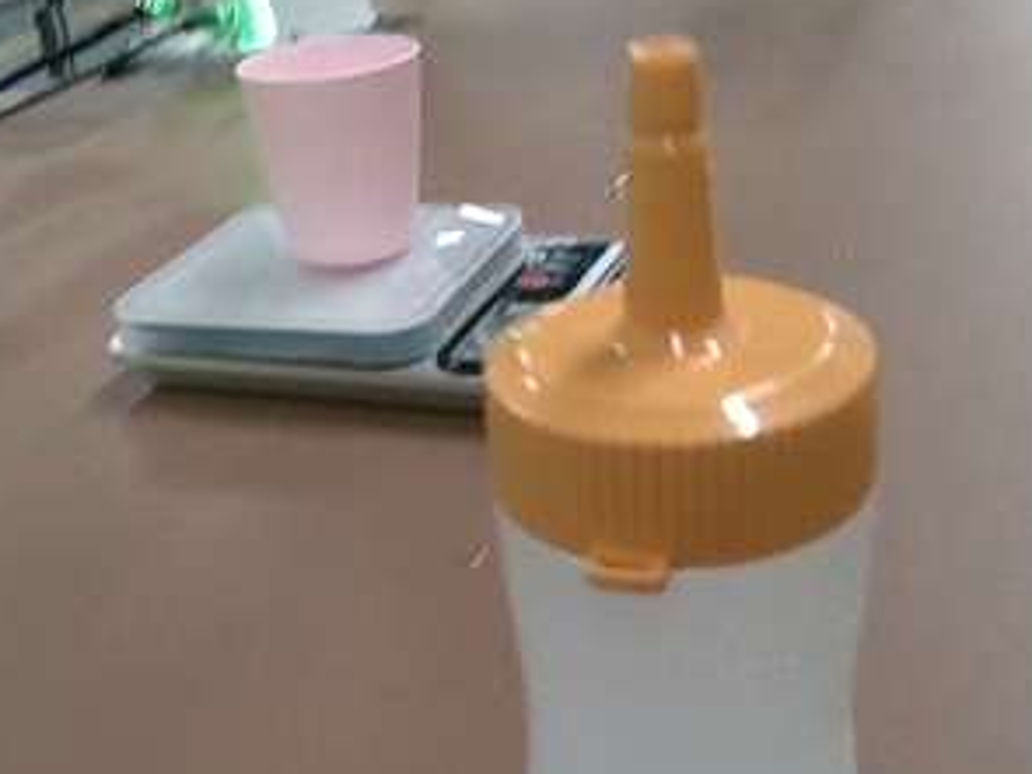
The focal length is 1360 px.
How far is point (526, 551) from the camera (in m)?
0.182
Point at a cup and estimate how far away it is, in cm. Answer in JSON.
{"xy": [334, 110], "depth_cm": 52.9}
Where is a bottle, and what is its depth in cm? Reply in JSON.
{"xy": [683, 411], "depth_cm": 16.4}
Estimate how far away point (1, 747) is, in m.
0.379
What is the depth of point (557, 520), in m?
0.174
